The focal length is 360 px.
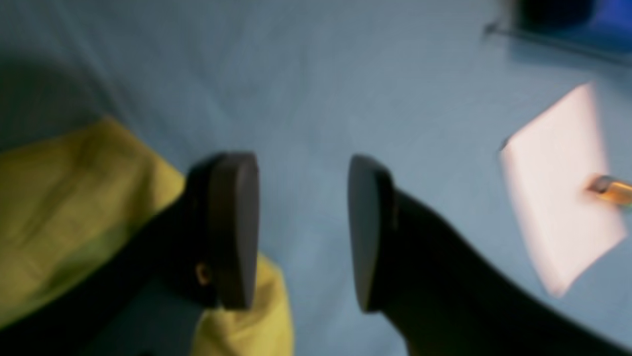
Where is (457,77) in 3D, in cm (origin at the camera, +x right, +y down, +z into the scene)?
(8.7, -6.1, 23.1)

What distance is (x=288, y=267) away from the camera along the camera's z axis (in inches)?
8.13

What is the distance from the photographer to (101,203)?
0.513 ft

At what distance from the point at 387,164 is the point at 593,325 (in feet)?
0.894

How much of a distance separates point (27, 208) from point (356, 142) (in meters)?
0.162

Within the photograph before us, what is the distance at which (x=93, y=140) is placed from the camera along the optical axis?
0.156 metres

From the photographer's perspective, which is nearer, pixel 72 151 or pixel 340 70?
pixel 72 151

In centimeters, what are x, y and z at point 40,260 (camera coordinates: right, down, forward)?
(-11.8, 3.5, 14.8)

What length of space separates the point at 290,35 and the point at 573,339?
174mm

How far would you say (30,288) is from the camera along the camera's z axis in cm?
14.6

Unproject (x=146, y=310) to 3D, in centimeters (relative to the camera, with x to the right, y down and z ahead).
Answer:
(-3.1, 2.4, 6.4)

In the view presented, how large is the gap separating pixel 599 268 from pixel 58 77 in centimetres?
41.0

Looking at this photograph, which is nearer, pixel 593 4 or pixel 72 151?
pixel 72 151

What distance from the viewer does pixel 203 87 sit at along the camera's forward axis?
176mm

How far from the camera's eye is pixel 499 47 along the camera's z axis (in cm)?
24.1

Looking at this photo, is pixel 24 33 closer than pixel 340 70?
Yes

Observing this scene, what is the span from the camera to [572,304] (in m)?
0.310

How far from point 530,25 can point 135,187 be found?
0.260m

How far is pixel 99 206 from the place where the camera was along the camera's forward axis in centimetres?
15.6

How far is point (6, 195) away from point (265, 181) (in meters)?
0.113

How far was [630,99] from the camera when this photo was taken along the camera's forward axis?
0.299m
